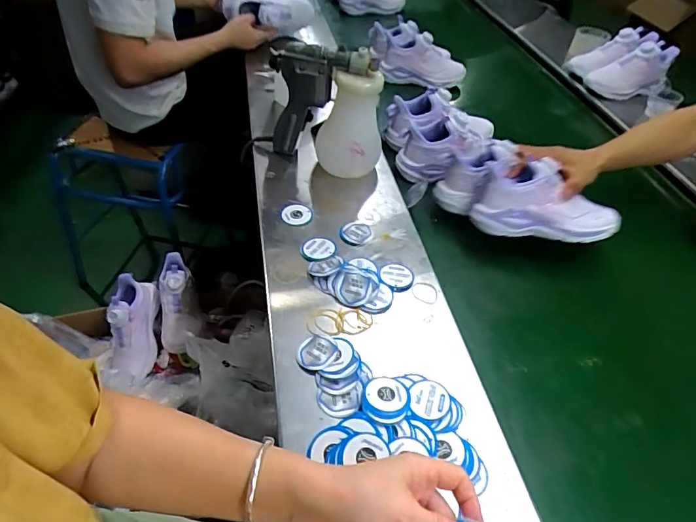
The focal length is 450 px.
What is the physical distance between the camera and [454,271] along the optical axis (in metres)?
0.670

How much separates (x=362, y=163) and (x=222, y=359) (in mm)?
427

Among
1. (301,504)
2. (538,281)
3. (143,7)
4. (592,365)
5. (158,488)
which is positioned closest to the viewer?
(301,504)

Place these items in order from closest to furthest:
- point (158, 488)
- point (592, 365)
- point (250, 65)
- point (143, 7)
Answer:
point (158, 488)
point (592, 365)
point (143, 7)
point (250, 65)

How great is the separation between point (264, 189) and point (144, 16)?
0.365 metres

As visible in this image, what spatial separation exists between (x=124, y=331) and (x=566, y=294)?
79.2cm

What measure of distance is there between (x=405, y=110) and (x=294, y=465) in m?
0.620

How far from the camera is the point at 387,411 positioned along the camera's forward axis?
469mm

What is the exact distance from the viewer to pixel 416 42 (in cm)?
88.0

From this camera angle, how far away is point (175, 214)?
4.691 ft

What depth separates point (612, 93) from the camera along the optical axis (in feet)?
3.195

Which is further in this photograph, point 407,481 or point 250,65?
point 250,65

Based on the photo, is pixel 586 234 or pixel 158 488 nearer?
pixel 158 488

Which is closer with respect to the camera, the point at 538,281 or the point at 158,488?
the point at 158,488

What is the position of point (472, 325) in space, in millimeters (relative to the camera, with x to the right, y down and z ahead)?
(172, 89, 616)

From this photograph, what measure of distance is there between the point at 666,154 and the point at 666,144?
0.024 metres

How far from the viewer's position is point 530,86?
1015 millimetres

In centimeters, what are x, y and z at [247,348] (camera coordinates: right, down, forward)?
(-18.9, 16.4, 84.2)

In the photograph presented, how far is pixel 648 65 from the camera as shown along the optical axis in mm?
937

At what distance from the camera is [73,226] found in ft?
4.431

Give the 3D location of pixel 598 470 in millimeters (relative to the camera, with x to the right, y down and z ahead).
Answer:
(271, 226, 483)

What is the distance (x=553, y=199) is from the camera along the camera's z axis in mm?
630

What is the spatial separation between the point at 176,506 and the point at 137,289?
0.662 meters
